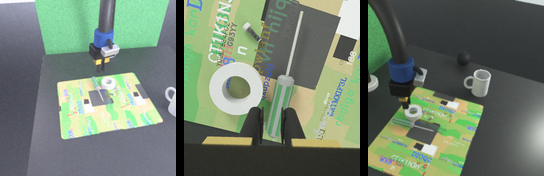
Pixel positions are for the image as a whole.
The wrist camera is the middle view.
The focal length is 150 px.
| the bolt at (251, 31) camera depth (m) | 0.172 |
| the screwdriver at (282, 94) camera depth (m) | 0.176 |
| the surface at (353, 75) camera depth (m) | 0.194 |
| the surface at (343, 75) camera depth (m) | 0.194 |
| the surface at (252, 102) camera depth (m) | 0.178 |
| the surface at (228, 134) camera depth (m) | 0.209 |
